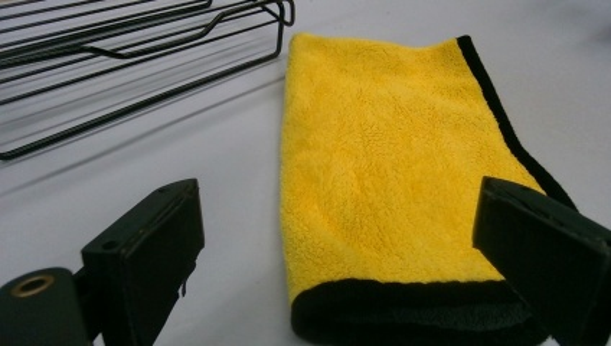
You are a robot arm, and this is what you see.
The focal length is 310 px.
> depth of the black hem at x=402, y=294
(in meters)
0.127
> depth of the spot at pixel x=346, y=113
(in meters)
0.213
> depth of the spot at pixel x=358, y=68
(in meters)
0.240
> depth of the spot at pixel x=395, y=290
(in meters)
0.129
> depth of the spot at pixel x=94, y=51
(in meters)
0.232
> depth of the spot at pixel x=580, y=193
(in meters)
0.197
